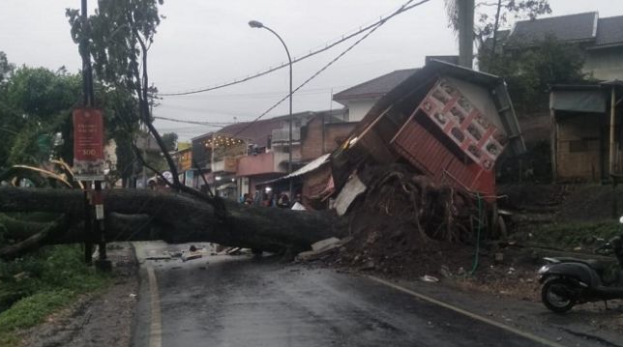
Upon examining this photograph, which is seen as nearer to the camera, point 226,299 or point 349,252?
point 226,299

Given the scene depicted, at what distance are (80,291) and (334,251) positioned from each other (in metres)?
6.55

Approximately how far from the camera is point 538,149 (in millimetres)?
24997

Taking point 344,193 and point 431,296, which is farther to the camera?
point 344,193

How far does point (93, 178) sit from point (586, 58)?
26.6 m

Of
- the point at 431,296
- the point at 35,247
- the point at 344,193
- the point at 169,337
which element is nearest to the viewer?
the point at 169,337

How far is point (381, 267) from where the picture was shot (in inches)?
595

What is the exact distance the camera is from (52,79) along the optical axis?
3108cm

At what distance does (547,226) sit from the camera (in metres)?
17.3

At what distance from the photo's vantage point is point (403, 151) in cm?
1795

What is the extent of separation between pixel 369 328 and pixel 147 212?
992 centimetres

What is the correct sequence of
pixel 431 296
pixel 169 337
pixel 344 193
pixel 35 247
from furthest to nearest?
pixel 344 193 → pixel 35 247 → pixel 431 296 → pixel 169 337

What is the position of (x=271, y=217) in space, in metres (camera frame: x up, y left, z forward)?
(-1.24, 1.11, 18.45)

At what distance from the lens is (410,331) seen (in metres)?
8.43

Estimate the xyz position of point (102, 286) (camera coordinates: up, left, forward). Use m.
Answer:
(-2.42, 4.47, 14.22)

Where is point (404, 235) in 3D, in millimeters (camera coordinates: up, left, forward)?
(-1486, -2241, 15934)

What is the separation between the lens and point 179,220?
1749cm

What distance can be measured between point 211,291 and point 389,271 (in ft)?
13.6

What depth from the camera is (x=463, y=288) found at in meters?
12.9

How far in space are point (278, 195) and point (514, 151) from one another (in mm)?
21579

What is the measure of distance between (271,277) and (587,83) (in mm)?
12554

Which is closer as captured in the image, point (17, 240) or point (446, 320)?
point (446, 320)

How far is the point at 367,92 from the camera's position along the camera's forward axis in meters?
44.4
